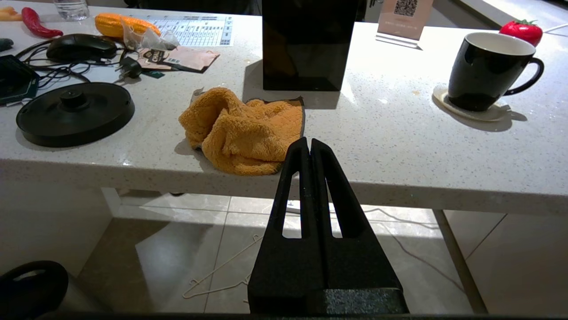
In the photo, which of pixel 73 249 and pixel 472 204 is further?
pixel 73 249

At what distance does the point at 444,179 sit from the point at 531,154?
0.152 metres

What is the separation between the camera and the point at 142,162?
32.5 cm

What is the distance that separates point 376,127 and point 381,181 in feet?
0.366

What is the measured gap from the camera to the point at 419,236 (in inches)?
52.12

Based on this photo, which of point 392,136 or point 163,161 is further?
point 392,136

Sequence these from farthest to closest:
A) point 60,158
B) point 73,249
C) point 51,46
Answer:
1. point 73,249
2. point 51,46
3. point 60,158

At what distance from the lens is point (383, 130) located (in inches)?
16.00

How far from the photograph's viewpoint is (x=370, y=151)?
14.52 inches

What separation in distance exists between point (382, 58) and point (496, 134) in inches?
10.97

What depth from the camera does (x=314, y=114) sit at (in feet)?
1.414

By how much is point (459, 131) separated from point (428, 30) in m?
0.454

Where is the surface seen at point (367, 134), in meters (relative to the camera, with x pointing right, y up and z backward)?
(0.117, 0.039, -0.399)

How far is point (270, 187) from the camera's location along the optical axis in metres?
0.324

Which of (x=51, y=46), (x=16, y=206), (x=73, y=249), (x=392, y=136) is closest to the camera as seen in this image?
(x=392, y=136)

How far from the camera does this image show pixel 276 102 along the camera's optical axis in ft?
1.392

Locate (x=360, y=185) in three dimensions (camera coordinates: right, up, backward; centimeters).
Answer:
(8.8, -2.7, -32.6)

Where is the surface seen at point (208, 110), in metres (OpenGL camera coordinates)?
(-0.083, 0.057, -0.320)

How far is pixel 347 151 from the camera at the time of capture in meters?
0.368

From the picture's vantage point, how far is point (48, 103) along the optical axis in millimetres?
377

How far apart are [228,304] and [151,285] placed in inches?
12.99

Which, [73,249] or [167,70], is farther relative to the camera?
[73,249]

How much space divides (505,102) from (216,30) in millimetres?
603
